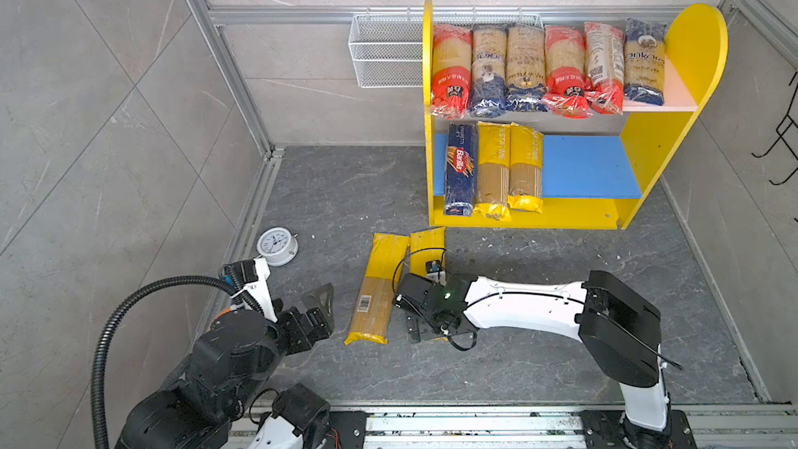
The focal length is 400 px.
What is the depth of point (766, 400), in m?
0.834
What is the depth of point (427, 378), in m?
0.819
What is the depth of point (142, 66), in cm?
76.1
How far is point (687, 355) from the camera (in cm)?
84.6
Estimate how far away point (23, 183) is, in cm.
54.5
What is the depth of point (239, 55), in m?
1.038
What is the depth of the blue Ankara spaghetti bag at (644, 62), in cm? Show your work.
Physical span: about 7.9 cm
Opposite edges: (624, 62), (665, 62)
Span in pixels = 665 - 624 = 41 px
Distance from the camera = focal length * physical span / span in pixels = 400 * 7.9 / 41 = 77.1 cm
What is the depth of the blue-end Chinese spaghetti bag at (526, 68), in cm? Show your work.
Physical span: about 7.5 cm
Opposite edges: (505, 68), (546, 68)
Span in pixels = 546 - 505 = 41 px
Distance from the camera = focal length * physical span / span in pixels = 400 * 7.5 / 41 = 73.2 cm
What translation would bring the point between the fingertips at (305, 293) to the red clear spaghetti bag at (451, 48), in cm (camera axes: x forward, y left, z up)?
15.3, -23.8, 44.0
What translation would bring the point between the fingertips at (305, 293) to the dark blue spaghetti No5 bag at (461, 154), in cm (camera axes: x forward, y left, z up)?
31.9, -26.7, 24.2
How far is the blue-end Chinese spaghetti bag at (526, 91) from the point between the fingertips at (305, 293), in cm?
50.2
